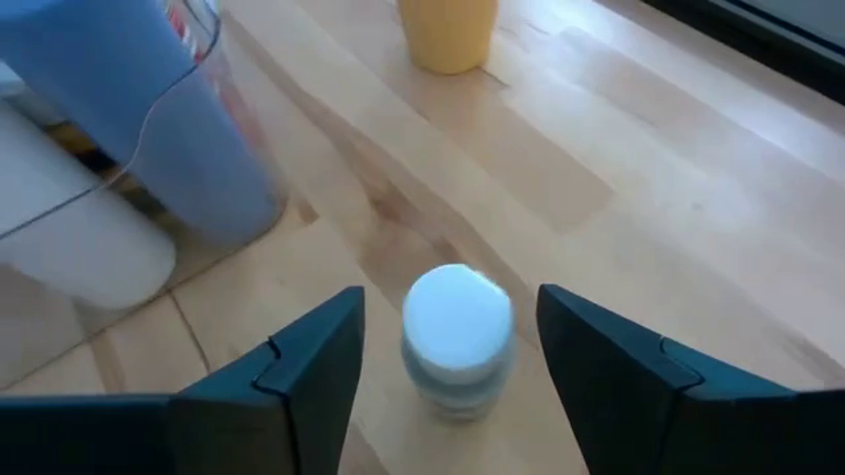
### If you set aside whichever of the white-capped bottle at (456, 337) and the worktop at (634, 158) is farther from the camera, is the white-capped bottle at (456, 337) what remains?
1: yes
2: no
1

### If someone wrongly assumed the white-capped bottle at (456, 337) and the worktop at (634, 158) were equally far from the camera, would they underestimate or overestimate how big the worktop at (634, 158) is compared with the white-capped bottle at (456, 337)?
1: underestimate
2: overestimate
1

### An arrow drawn on the photo from the white-capped bottle at (456, 337) to the worktop at (634, 158) points which way horizontally, right or left?
1: left
2: right
2

### If the worktop at (634, 158) were shoved sideways into the white-capped bottle at (456, 337), which side of the worktop at (634, 158) would take the hit, right or left, as the camera sees it?
1: right
2: left
2

